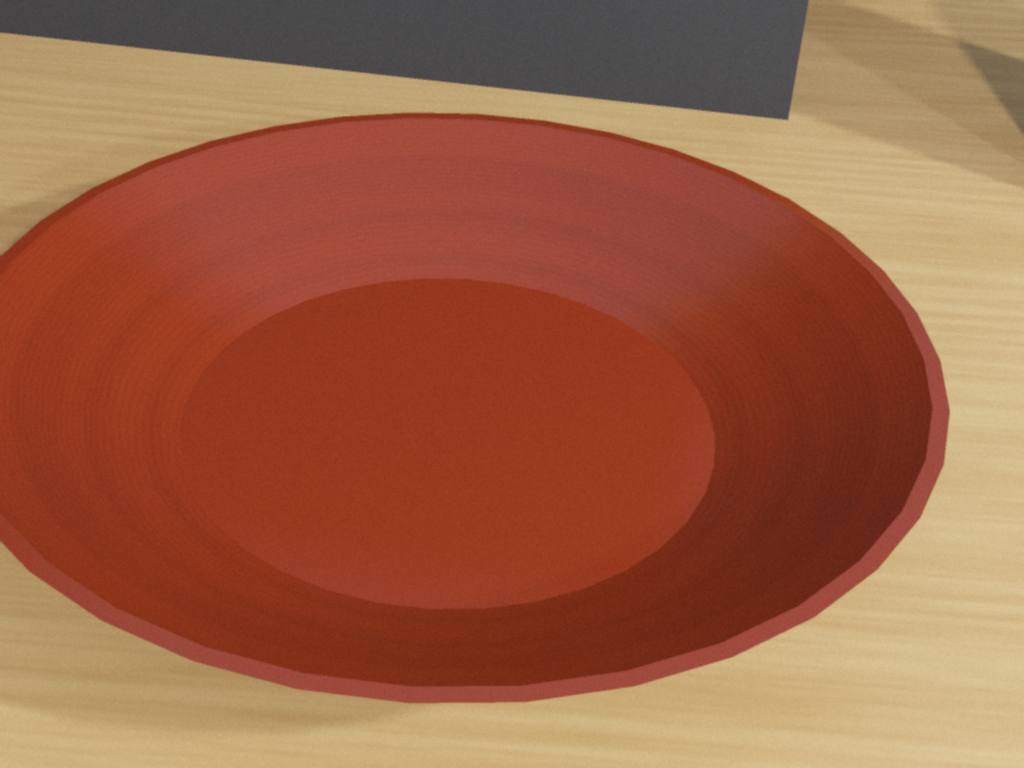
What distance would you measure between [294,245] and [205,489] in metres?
0.075

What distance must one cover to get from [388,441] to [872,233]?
14.1cm

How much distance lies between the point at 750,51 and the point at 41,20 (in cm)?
19.5

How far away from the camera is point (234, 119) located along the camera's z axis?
39.1cm

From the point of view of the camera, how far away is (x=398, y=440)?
11.07 inches

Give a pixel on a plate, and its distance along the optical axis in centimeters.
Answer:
[455,408], 29.0 centimeters

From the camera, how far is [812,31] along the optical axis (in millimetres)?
455

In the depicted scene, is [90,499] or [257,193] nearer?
[90,499]

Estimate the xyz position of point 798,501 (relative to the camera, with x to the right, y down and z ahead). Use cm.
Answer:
(4.9, 2.0, 25.9)

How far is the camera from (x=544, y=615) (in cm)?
24.3

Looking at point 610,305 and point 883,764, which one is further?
point 610,305

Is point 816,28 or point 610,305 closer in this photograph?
point 610,305

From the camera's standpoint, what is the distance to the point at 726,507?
26.6cm

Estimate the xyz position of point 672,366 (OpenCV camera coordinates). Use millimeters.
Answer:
(32, -4, 304)

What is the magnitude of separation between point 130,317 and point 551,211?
0.095 m

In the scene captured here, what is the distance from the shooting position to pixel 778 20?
39.0cm

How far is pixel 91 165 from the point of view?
1.206 ft

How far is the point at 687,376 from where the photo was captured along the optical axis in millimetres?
302
